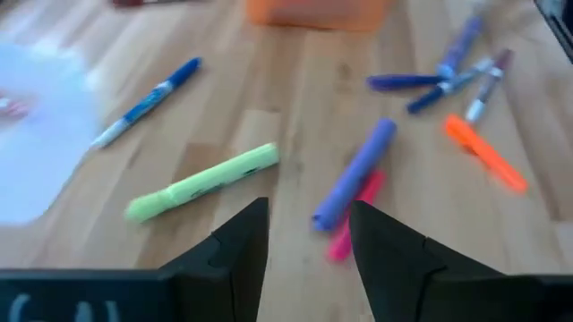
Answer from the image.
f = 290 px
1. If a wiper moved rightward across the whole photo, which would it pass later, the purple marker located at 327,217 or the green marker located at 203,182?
The purple marker.
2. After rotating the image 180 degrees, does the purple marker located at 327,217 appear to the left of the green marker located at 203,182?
Yes.
